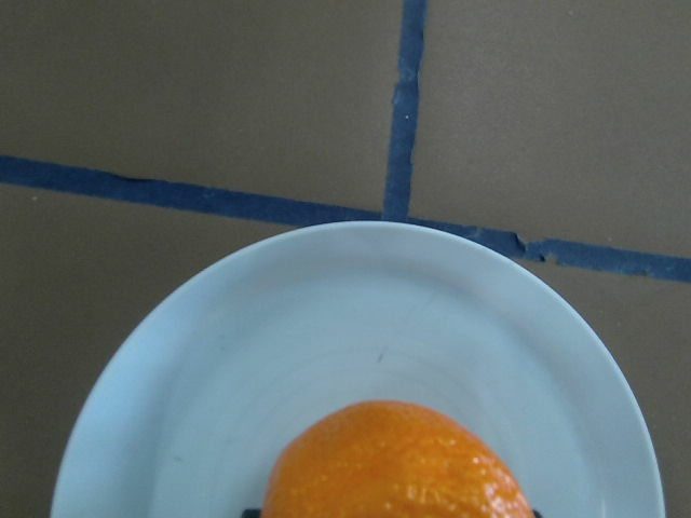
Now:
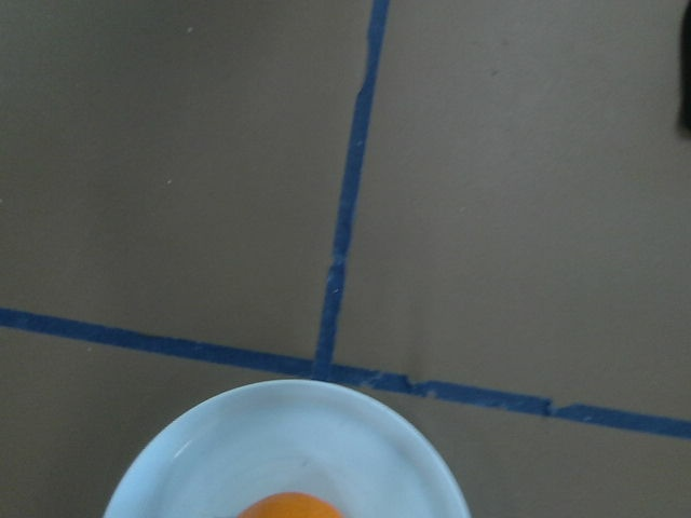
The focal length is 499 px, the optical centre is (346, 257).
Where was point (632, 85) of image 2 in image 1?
out of view
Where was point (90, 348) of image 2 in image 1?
[36, 196]
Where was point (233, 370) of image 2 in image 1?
[263, 228]
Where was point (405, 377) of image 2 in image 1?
[513, 235]
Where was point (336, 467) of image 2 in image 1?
[426, 362]
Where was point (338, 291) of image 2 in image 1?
[411, 118]
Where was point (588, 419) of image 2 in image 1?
out of view
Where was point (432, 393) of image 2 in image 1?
[552, 256]
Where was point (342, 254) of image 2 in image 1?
[413, 67]
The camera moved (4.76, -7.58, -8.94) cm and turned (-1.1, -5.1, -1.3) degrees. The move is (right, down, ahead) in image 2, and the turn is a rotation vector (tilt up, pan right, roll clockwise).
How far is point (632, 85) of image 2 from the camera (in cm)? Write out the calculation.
Same point in image 1: out of view, so can't triangulate
Estimated depth ≈ 29.8 cm
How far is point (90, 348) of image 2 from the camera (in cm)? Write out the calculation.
Same point in image 1: (36, 196)
Lens distortion: small
Corrected for the turn = (36, 196) rotated by (1.1, 5.1, 1.3) degrees = (95, 183)
Shift in y = 183 - 348 = -165 px
Pixels from centre = 183 - 257 = -74 px
Depth = (focal length * move down - pixels from centre * move ahead) / shift = (499 * (-7.58) - (-74) * (-8.94)) / (-165) = (-3782.42 - 661.56) / (-165) = -4443.98 / (-165) = 26.9 cm
